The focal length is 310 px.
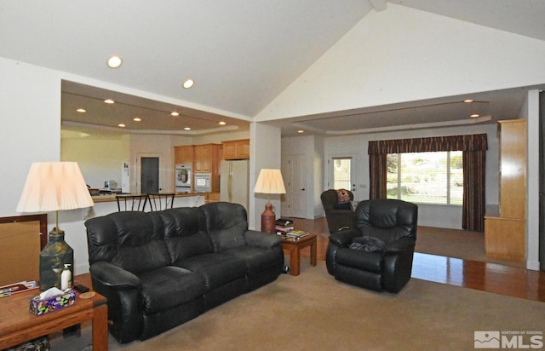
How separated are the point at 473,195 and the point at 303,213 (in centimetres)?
425

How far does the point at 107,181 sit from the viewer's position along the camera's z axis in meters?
9.21

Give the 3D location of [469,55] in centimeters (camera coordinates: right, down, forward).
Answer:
(255, -155, 404)

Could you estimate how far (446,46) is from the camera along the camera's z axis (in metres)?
4.16

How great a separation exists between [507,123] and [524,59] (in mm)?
1380

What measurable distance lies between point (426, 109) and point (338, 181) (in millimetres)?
4071

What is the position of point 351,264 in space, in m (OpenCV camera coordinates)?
(0.93, 1.05, 3.70)

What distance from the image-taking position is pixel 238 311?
3.06 metres

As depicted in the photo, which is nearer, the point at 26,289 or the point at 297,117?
the point at 26,289

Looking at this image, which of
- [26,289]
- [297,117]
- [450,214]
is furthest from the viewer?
[450,214]

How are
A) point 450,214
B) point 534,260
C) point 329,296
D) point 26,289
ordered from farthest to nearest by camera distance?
point 450,214 → point 534,260 → point 329,296 → point 26,289

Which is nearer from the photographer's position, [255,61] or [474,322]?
[474,322]

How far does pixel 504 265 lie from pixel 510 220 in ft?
2.47

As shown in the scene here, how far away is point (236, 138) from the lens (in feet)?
26.4

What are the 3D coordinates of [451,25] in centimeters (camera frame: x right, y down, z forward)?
(236, -198, 411)

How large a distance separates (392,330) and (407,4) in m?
4.07

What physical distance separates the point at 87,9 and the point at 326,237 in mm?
5432

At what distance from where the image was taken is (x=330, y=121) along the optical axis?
6992 mm

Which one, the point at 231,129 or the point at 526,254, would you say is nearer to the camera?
the point at 526,254

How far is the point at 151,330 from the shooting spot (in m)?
2.56

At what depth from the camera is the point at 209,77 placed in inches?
174

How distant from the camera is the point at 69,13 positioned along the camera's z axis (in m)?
2.77

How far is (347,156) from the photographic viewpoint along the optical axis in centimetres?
907
